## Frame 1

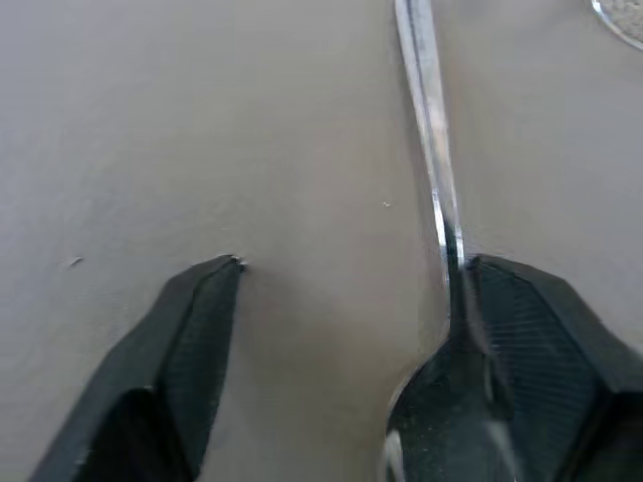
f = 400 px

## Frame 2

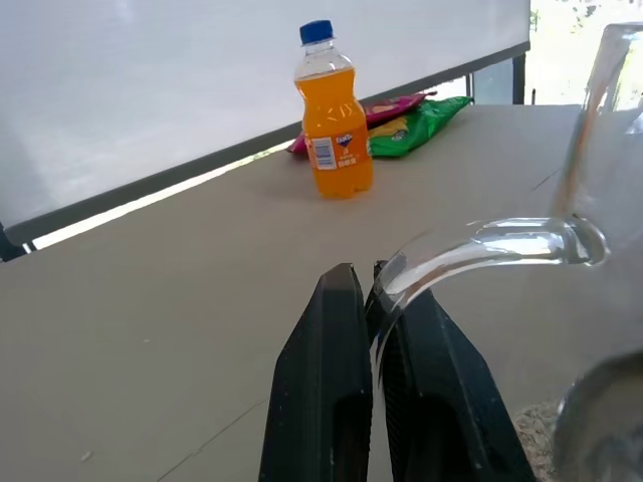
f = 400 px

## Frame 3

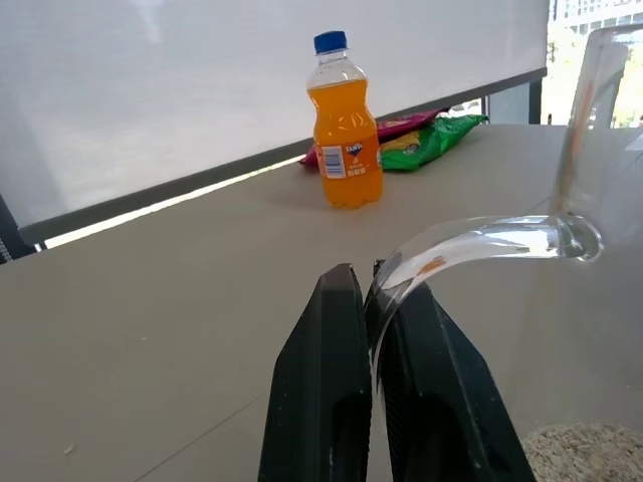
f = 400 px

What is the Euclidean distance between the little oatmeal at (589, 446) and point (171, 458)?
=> 15.9 cm
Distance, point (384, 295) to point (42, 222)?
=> 66.8 cm
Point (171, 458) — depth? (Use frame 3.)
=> 16.8 cm
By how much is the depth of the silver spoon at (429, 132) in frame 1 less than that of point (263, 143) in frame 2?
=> 69.2 cm
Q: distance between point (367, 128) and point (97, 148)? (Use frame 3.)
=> 45.9 cm
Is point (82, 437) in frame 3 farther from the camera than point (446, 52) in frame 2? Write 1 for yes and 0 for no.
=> 0
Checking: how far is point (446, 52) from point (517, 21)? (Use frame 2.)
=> 40.2 cm
